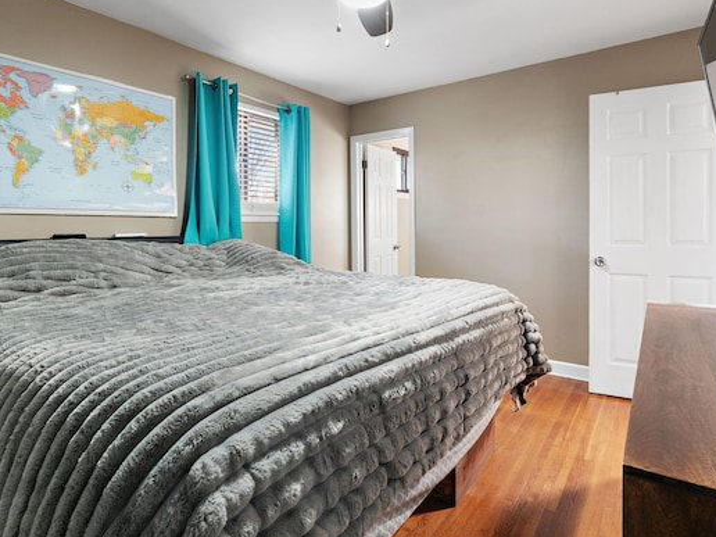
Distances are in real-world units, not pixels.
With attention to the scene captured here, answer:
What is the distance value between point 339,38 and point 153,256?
191 cm

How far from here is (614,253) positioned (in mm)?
3123

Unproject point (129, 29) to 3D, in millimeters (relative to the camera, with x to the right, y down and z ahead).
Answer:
(-1450, -1515, 2846)

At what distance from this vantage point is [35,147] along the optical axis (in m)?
2.42

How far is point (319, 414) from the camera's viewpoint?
0.76 m

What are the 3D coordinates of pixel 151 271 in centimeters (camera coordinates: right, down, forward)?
(-103, 1, 223)

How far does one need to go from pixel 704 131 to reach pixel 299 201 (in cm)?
288

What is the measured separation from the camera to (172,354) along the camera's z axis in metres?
0.90

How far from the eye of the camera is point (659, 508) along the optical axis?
1.75 ft

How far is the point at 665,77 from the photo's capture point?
3.06 metres

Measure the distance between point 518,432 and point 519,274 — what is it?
1.56 meters

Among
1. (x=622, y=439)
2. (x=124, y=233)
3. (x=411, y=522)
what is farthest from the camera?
(x=124, y=233)

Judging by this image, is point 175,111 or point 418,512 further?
point 175,111

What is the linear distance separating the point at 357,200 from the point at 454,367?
350 centimetres

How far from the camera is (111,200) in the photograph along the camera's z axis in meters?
2.76

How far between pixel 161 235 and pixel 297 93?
186 cm

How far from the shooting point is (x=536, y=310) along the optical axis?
3.65m

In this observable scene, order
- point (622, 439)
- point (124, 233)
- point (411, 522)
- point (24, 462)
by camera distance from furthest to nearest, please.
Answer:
point (124, 233), point (622, 439), point (411, 522), point (24, 462)

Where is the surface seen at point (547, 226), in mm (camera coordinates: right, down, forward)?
(1507, -330, 3579)

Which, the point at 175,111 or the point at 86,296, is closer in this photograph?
the point at 86,296

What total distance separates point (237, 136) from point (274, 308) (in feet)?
8.25

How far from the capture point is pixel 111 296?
5.73 ft

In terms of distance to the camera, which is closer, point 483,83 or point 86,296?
point 86,296
